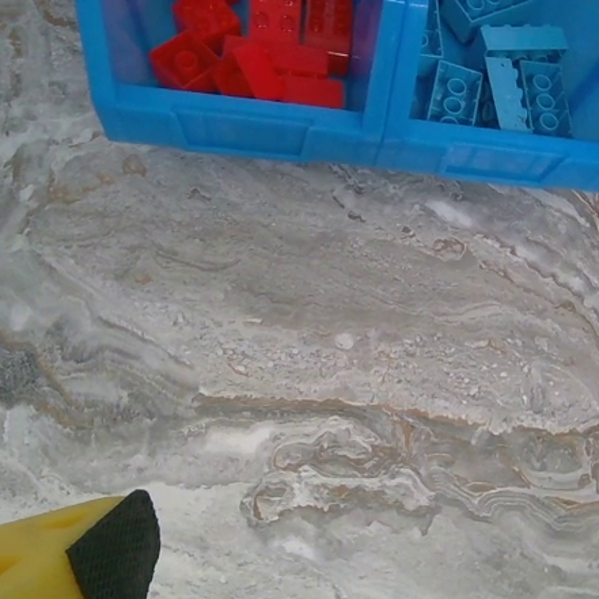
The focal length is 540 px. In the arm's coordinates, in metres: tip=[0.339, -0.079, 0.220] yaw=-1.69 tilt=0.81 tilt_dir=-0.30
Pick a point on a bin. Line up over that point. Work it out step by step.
Bin: at (336, 133)
Where the gripper would land: (307, 520)
Offset right in the picture ≈ 0.005 m
Offset up in the picture ≈ 0.201 m
Picture right, in the arm's axes = (cos(yaw), sin(yaw)) = (cos(-1.69), sin(-1.69)) = (-0.119, -0.993)
Picture up, in the arm's axes = (-sin(yaw), cos(yaw)) = (0.993, -0.119)
Move = offset right × picture right + offset up × picture up = 0.005 × (-0.119, -0.993) + 0.201 × (0.993, -0.119) = (0.199, -0.029) m
Target = tip + move = (0.339, -0.079) + (0.199, -0.029) = (0.538, -0.108) m
Distance to move = √(0.199² + (-0.029)²) = 0.201 m
Already lined up (within 0.02 m)? 0.201 ≥ 0.02, so no
